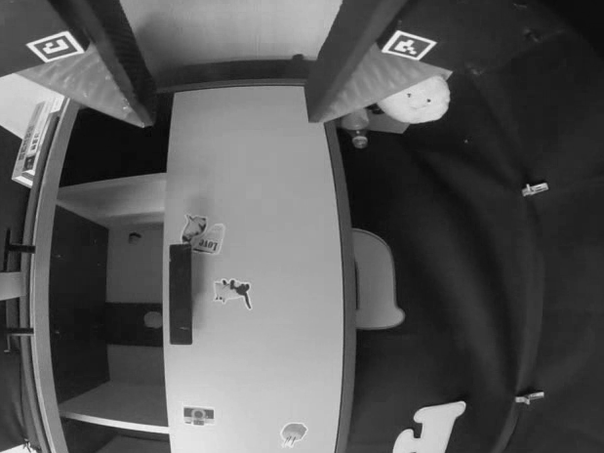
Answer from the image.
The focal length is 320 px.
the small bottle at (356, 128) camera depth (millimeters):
651
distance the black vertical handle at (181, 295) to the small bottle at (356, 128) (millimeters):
527
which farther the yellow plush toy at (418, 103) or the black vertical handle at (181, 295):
yellow plush toy
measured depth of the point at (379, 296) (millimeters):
824
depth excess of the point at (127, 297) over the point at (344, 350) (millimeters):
255
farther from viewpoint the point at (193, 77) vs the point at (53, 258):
point at (193, 77)
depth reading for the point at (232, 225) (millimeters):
433
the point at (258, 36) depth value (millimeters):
536
